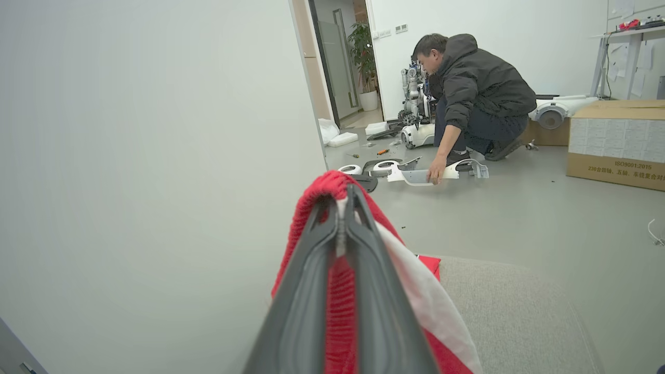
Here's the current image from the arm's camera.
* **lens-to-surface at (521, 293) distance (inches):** 19
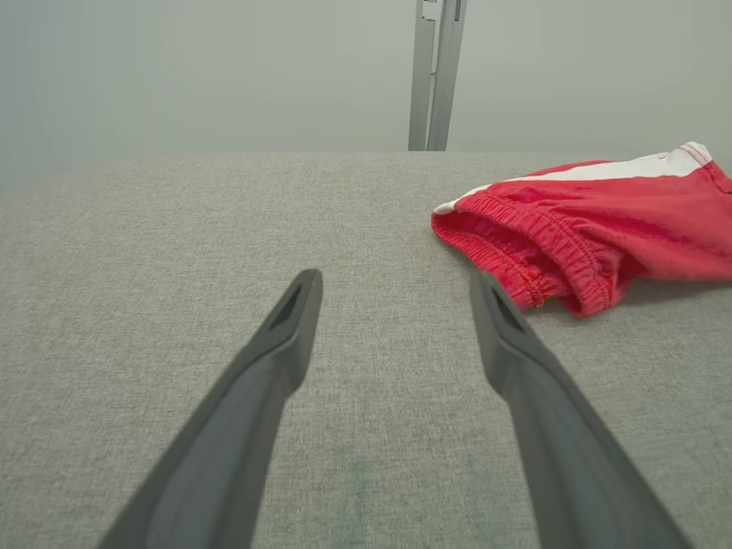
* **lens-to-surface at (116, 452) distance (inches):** 6
